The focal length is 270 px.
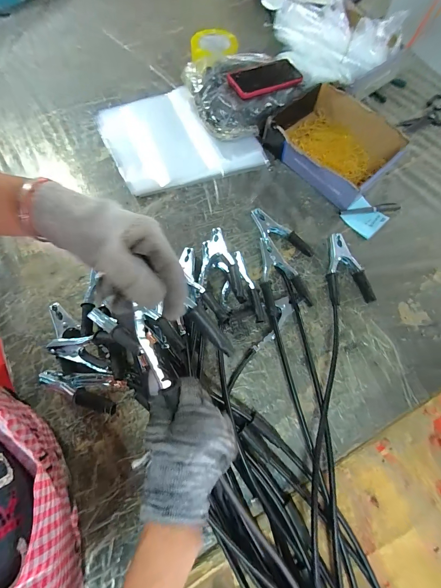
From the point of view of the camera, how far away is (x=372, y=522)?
40.0cm

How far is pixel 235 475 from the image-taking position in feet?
1.36

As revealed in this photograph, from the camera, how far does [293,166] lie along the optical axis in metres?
0.57

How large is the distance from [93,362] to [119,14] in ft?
3.30

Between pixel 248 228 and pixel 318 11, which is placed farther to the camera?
pixel 318 11

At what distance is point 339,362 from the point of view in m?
0.47

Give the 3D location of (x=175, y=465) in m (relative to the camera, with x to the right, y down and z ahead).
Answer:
(-0.037, 0.141, 0.220)

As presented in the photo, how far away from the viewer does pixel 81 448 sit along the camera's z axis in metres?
0.41

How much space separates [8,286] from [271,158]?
1.989 ft

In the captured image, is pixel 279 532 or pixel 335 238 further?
pixel 335 238

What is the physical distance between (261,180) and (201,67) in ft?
0.92

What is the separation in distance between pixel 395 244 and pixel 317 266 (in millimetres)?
174

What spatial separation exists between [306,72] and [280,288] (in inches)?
19.89

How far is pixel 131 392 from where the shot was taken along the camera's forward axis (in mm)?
446

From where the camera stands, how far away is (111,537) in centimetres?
38.1

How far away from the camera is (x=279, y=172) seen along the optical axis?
0.60m

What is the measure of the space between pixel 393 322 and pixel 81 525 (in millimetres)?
599

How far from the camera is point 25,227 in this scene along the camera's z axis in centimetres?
24.5

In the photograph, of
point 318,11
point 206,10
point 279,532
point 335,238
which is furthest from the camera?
point 206,10

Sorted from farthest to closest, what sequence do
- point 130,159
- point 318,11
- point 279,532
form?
point 318,11
point 130,159
point 279,532

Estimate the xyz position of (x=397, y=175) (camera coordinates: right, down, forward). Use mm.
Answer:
(401, -270, 608)

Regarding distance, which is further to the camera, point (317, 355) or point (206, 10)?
point (206, 10)

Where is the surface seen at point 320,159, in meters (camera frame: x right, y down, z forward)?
(0.214, -0.289, 0.575)
